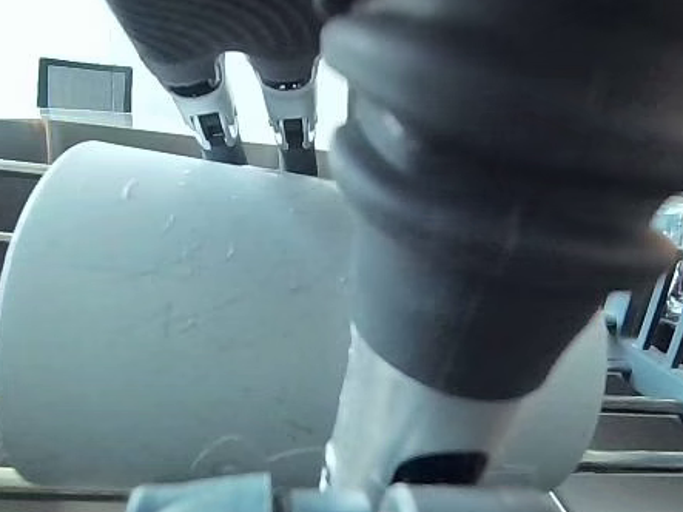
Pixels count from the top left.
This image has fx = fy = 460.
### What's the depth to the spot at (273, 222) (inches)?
About 4.2 inches.

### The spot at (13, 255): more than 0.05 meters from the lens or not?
Yep.

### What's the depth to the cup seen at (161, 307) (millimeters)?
About 97 millimeters.

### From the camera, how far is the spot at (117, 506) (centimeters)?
About 13.3 centimeters.

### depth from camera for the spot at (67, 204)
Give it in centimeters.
About 10.0 centimeters.

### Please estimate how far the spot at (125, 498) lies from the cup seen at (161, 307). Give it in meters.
About 0.069 meters.

